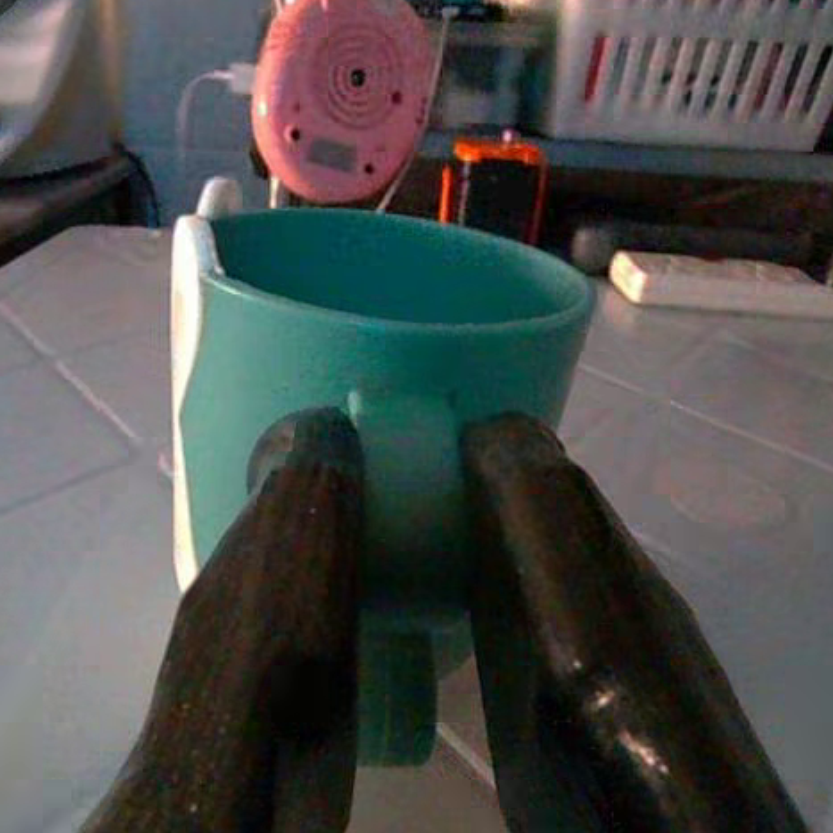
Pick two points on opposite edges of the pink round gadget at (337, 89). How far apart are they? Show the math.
Actual span: about 13.0 cm
Endpoints: (256, 69), (429, 112)
Span in the image = sqrt((429 - 256)^2 + (112 - 69)^2) = 178 px
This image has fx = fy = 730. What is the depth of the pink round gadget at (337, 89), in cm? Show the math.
Distance from the camera = focal length * actual span / span in the image = 730 * 13.0 / 178 = 53.3 cm
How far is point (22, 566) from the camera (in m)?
0.20
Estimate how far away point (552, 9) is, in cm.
54.7
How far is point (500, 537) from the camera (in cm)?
7.2
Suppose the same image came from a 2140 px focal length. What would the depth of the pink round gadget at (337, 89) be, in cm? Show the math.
Distance from the camera = focal length * actual span / span in the image = 2140 * 13.0 / 178 = 156.3 cm
